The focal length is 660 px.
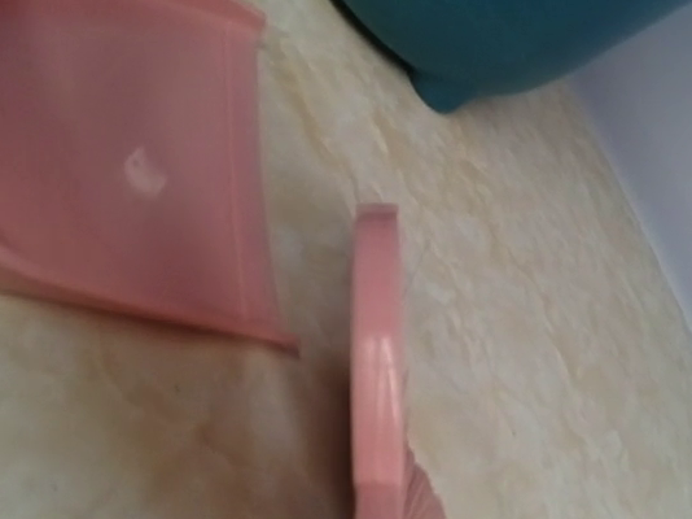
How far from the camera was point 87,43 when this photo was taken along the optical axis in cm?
21.7

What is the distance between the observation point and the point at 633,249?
467 mm

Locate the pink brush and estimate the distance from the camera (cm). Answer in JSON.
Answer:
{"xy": [377, 383], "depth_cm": 12.0}

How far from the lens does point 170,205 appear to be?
21.3cm

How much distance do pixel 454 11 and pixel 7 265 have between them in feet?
0.731

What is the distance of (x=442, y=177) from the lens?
0.331 m

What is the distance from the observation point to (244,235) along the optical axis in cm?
22.9

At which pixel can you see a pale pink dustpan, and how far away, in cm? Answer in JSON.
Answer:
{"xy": [110, 148], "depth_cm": 20.7}

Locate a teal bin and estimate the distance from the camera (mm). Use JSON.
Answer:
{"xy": [513, 17], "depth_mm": 288}

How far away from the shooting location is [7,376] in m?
0.156

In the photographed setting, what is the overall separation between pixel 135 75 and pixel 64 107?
0.111 ft

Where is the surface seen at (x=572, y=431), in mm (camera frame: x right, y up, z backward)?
(113, -86, -313)

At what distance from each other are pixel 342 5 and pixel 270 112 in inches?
4.32

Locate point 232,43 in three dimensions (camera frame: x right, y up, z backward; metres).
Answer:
(-0.048, 0.090, -0.269)

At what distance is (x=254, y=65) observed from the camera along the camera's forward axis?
0.271 meters

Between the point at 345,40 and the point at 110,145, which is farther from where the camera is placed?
the point at 345,40

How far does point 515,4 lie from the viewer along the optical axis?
11.08 inches

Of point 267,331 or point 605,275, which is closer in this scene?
point 267,331

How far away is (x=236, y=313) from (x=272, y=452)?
0.046 metres

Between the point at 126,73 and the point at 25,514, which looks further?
the point at 126,73
